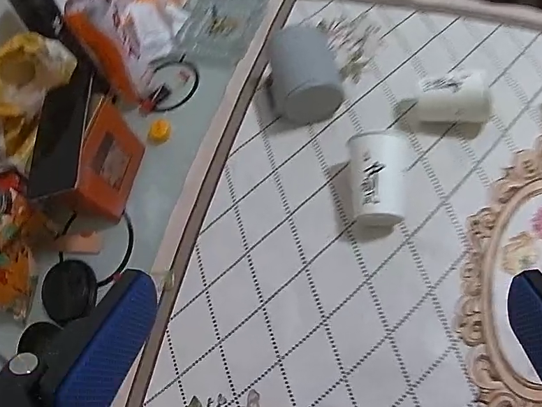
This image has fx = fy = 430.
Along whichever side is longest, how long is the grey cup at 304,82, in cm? My estimate is 13.3 cm.
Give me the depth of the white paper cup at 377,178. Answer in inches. I'd say 17.2 in.
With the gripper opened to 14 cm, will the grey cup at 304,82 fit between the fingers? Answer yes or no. Yes
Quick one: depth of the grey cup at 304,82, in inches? About 19.8 in from the camera.
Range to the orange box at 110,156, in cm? 47.9 cm or so.
